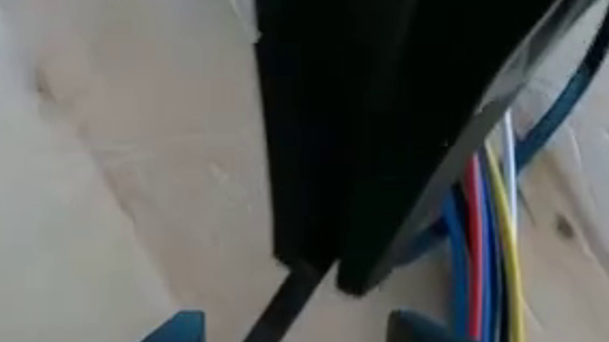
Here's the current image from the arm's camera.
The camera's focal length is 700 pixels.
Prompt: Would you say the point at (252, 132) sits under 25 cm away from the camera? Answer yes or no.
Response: yes

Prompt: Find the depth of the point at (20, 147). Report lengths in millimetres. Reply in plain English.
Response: The range from the camera to the point at (20, 147) is 146 mm.

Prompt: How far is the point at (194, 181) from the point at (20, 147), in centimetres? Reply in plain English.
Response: The point at (194, 181) and the point at (20, 147) are 3.8 cm apart.

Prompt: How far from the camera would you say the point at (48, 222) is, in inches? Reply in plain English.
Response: From the lens, the point at (48, 222) is about 5.6 in away.

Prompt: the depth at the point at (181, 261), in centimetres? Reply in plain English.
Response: The point at (181, 261) is at a depth of 14.7 cm.

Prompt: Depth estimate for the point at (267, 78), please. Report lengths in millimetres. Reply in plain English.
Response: Looking through the camera, the point at (267, 78) is about 97 mm away.

